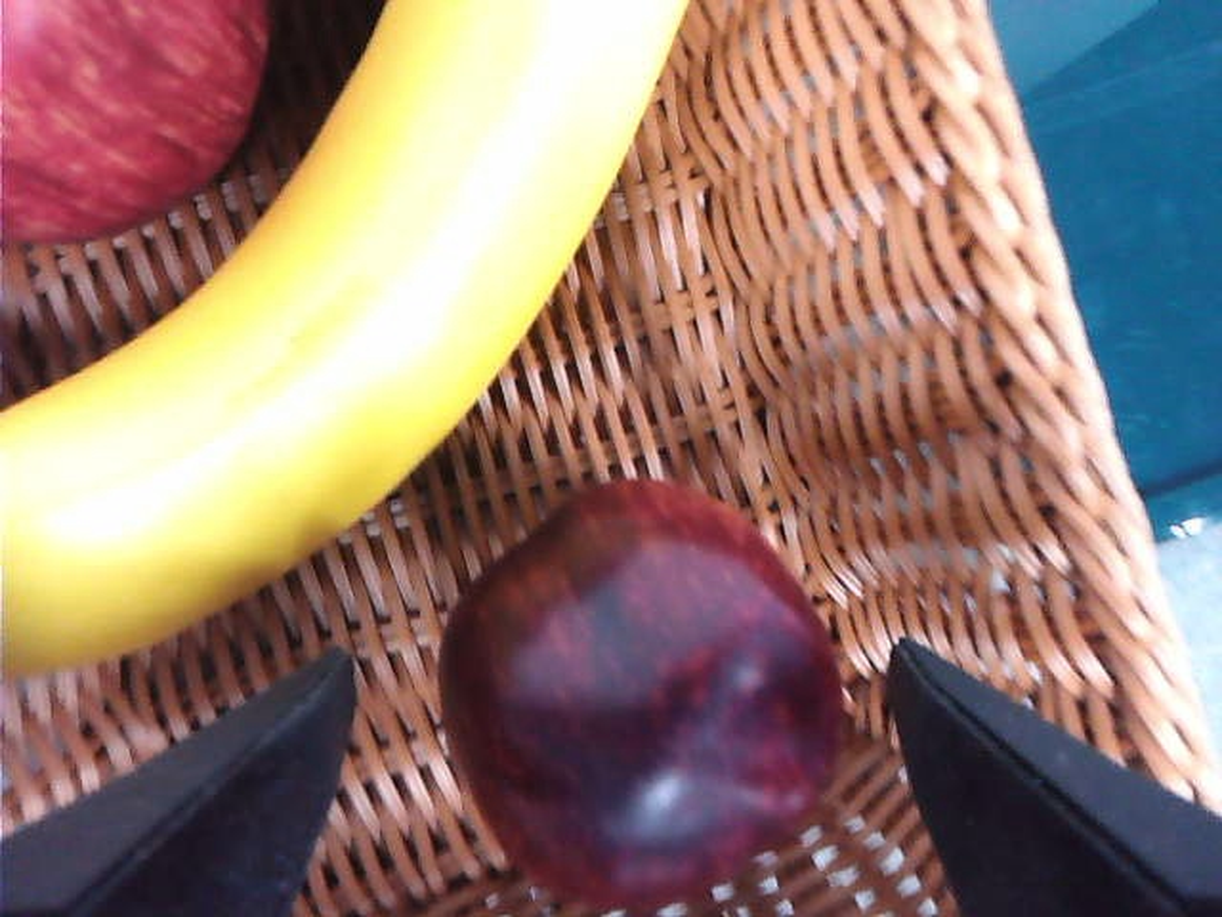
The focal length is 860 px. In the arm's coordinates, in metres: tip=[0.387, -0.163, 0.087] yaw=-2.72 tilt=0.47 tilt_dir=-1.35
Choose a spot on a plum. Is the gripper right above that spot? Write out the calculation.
Plum: at (638, 698)
Going straight down, the gripper lands at: (632, 668)
Offset right in the image ≈ -0.001 m
Offset up in the image ≈ -0.002 m
Image right, in the arm's axes = (cos(yaw), sin(yaw)) = (cos(-2.72), sin(-2.72)) = (-0.912, -0.409)
Image up, in the arm's axes = (-sin(yaw), cos(yaw)) = (0.409, -0.912)
Move = offset right × image right + offset up × image up = -0.001 × (-0.912, -0.409) + (-0.002) × (0.409, -0.912) = (0.000, 0.002) m
Goal = tip + move = (0.387, -0.163) + (0.000, 0.002) = (0.387, -0.161) m
Distance to move = √(0.000² + 0.002²) = 0.002 m
Lined up (within 0.02 m)? 0.002 < 0.02, so yes
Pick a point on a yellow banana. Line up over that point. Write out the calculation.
Yellow banana: at (327, 362)
Going straight down, the gripper lands at: (632, 668)
Offset right in the image ≈ -0.044 m
Offset up in the image ≈ 0.045 m
Image right, in the arm's axes = (cos(yaw), sin(yaw)) = (cos(-2.72), sin(-2.72)) = (-0.912, -0.409)
Image up, in the arm's axes = (-sin(yaw), cos(yaw)) = (0.409, -0.912)
Move = offset right × image right + offset up × image up = -0.044 × (-0.912, -0.409) + 0.045 × (0.409, -0.912) = (0.059, -0.023) m
Goal = tip + move = (0.387, -0.163) + (0.059, -0.023) = (0.446, -0.186) m
Distance to move = √(0.059² + (-0.023)²) = 0.063 m
Lined up to begin with (within 0.02 m)? 0.063 ≥ 0.02, so no
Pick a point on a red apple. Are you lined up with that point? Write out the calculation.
Red apple: at (113, 106)
Going straight down, the gripper lands at: (632, 668)
Offset right in the image ≈ -0.069 m
Offset up in the image ≈ 0.076 m
Image right, in the arm's axes = (cos(yaw), sin(yaw)) = (cos(-2.72), sin(-2.72)) = (-0.912, -0.409)
Image up, in the arm's axes = (-sin(yaw), cos(yaw)) = (0.409, -0.912)
Move = offset right × image right + offset up × image up = -0.069 × (-0.912, -0.409) + 0.076 × (0.409, -0.912) = (0.094, -0.041) m
Goal = tip + move = (0.387, -0.163) + (0.094, -0.041) = (0.481, -0.204) m
Distance to move = √(0.094² + (-0.041)²) = 0.103 m
Lined up (within 0.02 m)? 0.103 ≥ 0.02, so no
